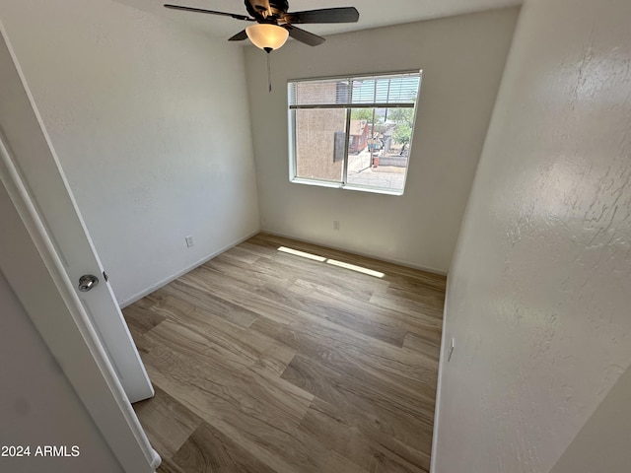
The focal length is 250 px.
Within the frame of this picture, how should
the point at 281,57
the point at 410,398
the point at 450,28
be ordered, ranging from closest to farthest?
the point at 410,398
the point at 450,28
the point at 281,57

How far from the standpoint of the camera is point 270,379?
167 centimetres

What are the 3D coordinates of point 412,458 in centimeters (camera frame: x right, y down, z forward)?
(51, 117, 129)

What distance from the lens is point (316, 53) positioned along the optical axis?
256cm

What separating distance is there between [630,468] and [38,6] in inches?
115

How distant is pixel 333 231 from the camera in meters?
3.28

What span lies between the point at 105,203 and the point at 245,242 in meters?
1.70

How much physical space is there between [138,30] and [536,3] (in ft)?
8.82

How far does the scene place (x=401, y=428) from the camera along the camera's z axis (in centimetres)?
142

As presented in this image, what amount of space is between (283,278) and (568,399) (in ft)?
8.23

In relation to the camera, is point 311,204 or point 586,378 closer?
point 586,378

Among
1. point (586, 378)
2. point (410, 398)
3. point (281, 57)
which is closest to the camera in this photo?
point (586, 378)

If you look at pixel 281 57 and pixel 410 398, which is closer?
pixel 410 398

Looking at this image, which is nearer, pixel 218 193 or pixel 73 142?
pixel 73 142

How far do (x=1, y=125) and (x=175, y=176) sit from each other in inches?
66.3

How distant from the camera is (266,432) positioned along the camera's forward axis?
1392mm

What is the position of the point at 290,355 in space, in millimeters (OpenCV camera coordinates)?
(-188, 889, 1844)

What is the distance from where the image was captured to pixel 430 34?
6.96 ft

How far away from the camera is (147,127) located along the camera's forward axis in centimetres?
220

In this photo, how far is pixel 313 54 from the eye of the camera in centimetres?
258

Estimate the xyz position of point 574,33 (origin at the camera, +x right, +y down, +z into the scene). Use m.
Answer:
(0.70, -0.55, 0.67)

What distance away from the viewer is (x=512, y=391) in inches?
21.9

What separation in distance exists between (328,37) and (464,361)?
9.60ft
